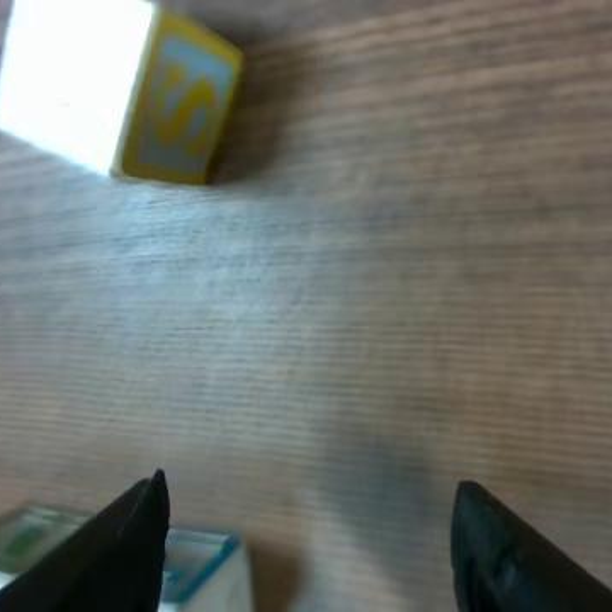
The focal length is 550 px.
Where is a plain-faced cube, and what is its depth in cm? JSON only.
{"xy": [119, 75], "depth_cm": 9.3}
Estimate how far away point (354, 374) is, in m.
0.114
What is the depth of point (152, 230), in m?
0.131
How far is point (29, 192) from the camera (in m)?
0.145
